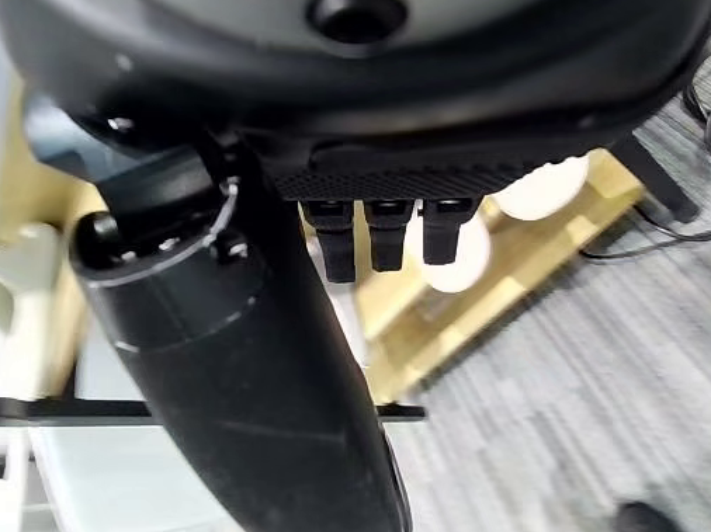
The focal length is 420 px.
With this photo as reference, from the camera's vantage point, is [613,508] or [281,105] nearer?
[281,105]

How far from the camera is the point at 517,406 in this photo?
0.747 m

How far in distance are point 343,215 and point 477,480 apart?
0.799 metres

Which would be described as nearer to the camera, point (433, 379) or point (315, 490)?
point (315, 490)

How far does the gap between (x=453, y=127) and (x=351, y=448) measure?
5.3 cm

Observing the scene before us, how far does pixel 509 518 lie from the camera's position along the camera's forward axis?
705 mm

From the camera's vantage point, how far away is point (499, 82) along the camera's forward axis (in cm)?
4.7

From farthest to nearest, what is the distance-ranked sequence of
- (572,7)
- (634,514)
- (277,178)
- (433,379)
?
(433,379) → (634,514) → (277,178) → (572,7)

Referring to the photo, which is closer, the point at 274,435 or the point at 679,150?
the point at 274,435

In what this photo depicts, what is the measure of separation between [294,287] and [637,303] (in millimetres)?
735

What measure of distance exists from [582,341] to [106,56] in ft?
2.550

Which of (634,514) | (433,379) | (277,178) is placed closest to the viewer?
(277,178)

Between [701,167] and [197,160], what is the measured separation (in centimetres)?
77.9

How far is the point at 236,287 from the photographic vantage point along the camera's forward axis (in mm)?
56

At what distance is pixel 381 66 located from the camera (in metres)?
0.046

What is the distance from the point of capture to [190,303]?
5.4 cm

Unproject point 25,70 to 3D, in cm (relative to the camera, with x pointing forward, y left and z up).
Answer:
(5.1, 3.9, 2.3)

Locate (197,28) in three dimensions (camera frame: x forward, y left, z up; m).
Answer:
(0.042, 0.015, 0.023)

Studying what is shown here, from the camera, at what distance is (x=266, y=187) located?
6.1 centimetres

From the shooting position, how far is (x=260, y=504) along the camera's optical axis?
0.226ft

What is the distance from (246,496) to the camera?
6.8 cm

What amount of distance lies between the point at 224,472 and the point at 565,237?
0.680 metres

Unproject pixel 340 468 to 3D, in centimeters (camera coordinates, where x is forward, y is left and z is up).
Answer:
(7.0, 0.3, -3.5)
